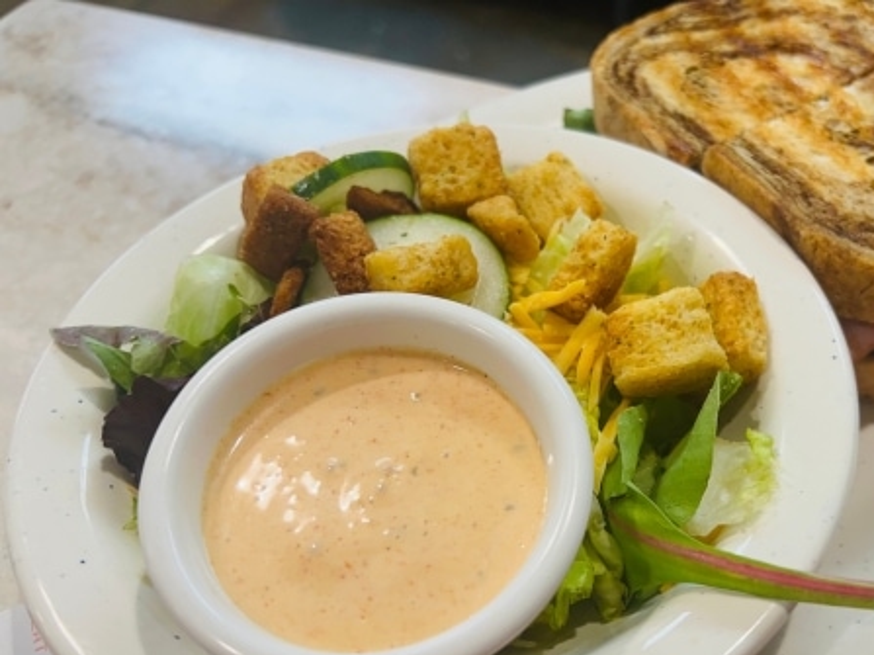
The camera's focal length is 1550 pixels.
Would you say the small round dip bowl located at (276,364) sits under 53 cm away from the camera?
Yes

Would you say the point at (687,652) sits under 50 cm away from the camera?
Yes

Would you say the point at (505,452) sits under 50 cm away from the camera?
Yes

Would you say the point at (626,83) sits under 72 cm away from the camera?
Yes

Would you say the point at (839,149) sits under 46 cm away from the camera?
Yes

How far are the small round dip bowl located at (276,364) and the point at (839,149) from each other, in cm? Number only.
14.8

